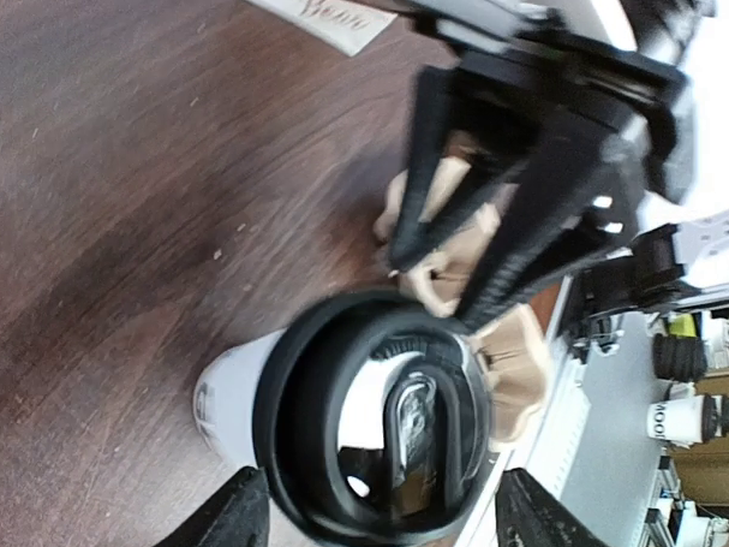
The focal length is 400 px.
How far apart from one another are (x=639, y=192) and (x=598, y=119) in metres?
0.031

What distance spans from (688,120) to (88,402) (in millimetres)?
260

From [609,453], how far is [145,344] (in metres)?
0.547

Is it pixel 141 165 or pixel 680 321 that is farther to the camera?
pixel 680 321

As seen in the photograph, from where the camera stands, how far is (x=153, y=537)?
15.8 centimetres

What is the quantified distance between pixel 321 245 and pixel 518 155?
138mm

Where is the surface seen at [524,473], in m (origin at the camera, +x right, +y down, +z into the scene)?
(0.038, 0.047, 0.083)

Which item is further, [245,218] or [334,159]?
[334,159]

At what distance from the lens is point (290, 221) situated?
9.64 inches

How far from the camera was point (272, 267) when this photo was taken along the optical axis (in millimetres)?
232

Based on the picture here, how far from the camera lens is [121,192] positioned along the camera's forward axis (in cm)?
18.8

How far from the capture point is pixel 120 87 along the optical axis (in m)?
0.194

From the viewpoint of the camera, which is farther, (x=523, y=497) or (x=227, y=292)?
(x=227, y=292)

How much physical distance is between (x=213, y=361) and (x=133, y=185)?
10.4cm

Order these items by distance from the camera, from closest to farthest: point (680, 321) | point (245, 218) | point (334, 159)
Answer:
point (245, 218) → point (334, 159) → point (680, 321)

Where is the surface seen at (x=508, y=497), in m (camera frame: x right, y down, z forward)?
(0.034, 0.054, 0.083)

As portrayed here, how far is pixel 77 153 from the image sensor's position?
0.575ft

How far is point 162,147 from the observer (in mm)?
205

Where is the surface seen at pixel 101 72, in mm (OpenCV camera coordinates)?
(-158, -120, 187)

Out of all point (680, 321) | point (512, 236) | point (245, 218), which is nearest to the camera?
point (512, 236)

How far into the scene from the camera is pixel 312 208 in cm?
25.6

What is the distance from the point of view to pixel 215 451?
185 millimetres

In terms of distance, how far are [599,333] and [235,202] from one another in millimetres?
439
